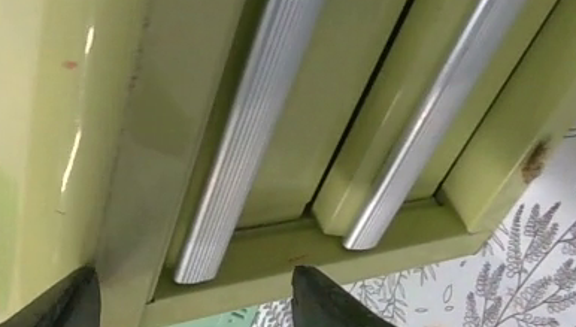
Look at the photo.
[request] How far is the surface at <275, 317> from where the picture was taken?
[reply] Approximately 38.4 centimetres.
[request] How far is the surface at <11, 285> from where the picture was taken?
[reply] Approximately 15.5 centimetres.
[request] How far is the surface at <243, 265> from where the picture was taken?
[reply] Approximately 18.9 centimetres.
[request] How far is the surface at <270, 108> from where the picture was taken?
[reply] Approximately 14.7 centimetres.
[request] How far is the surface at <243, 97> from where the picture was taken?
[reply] Approximately 14.1 centimetres.
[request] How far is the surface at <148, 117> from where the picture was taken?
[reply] Approximately 12.8 centimetres.
